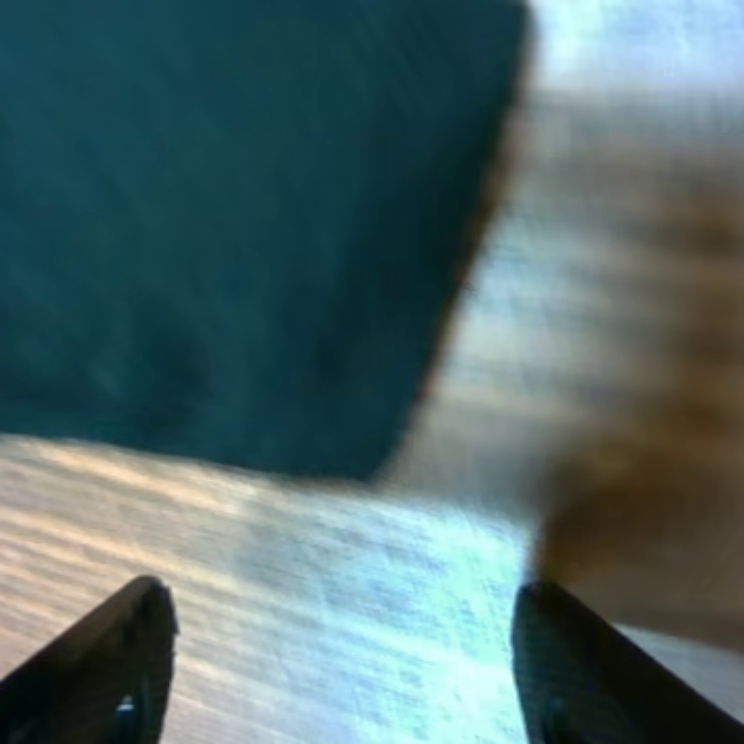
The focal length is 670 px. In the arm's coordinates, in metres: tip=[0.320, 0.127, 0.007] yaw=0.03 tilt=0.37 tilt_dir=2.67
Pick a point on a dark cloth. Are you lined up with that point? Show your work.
Dark cloth: at (79, 218)
Going straight down, the gripper lands at: (376, 551)
Gap right in the picture ~ -0.052 m
Gap up in the picture ~ 0.054 m
Picture right, in the arm's axes = (cos(yaw), sin(yaw)) = (cos(0.03), sin(0.03)) = (1.000, 0.030)
Picture up, in the arm's axes = (-sin(yaw), cos(yaw)) = (-0.030, 1.000)
Move = gap right * picture right + gap up * picture up = -0.052 * (1.000, 0.030) + 0.054 * (-0.030, 1.000) = (-0.054, 0.052) m
Target = tip + move = (0.320, 0.127) + (-0.054, 0.052) = (0.266, 0.179) m
Length of the move = sqrt((-0.054)**2 + 0.052**2) = 0.075 m
Lined up (within 0.02 m)? 0.075 >= 0.02, so no
